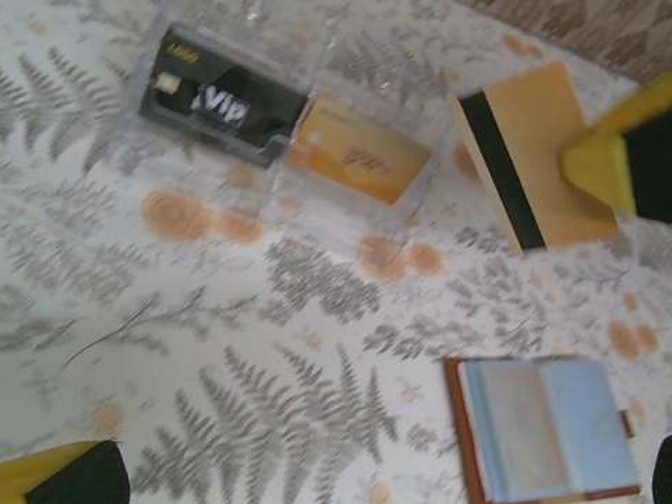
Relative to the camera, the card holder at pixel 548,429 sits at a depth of 0.375 metres.
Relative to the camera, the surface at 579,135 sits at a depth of 0.227 metres.
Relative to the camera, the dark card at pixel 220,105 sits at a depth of 0.340 metres.
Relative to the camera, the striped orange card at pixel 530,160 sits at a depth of 0.240 metres.
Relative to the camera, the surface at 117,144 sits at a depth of 0.355 metres.
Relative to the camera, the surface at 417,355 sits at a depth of 0.375 metres.
